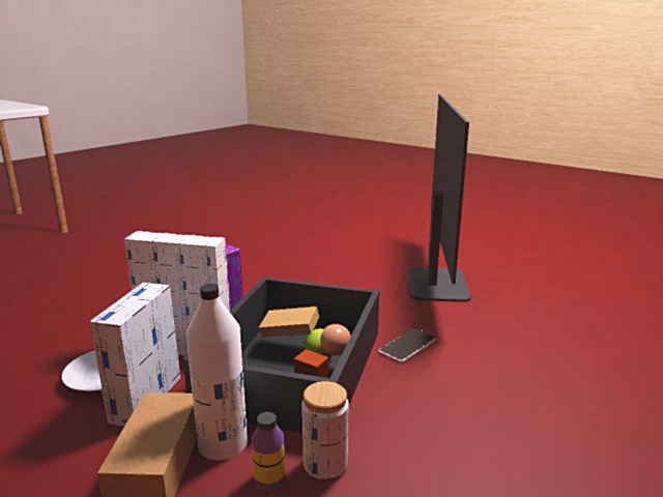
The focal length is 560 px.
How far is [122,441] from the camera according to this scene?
906 millimetres

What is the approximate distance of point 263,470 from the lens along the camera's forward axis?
889mm

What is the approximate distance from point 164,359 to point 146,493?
0.319 m

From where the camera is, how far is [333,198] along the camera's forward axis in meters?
2.537

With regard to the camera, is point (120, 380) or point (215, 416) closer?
point (215, 416)

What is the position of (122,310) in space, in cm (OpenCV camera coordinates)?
(-38.4, 11.3, 102.2)

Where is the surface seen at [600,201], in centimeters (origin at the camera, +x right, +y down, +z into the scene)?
(120.4, -21.1, 248.8)

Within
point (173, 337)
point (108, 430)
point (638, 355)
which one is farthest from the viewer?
point (638, 355)

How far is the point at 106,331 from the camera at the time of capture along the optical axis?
0.981 m

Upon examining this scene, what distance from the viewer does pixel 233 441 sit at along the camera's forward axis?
96.7cm

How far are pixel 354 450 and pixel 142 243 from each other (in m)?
0.621

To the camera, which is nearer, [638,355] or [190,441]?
[190,441]

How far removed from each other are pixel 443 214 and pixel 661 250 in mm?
932

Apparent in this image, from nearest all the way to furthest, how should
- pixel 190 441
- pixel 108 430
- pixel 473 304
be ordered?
pixel 190 441, pixel 108 430, pixel 473 304

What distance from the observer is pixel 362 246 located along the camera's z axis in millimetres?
1950

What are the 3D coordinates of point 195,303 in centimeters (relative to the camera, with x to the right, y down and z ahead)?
(-30.1, 12.2, 122.7)

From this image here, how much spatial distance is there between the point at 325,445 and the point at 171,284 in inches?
20.94

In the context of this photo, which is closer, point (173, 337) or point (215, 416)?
point (215, 416)

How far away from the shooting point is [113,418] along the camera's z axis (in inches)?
41.42

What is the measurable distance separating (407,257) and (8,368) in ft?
3.868

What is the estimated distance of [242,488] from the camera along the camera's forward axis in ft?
2.982

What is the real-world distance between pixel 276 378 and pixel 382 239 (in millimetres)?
1087

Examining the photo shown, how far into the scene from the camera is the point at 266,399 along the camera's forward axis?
102.9 cm
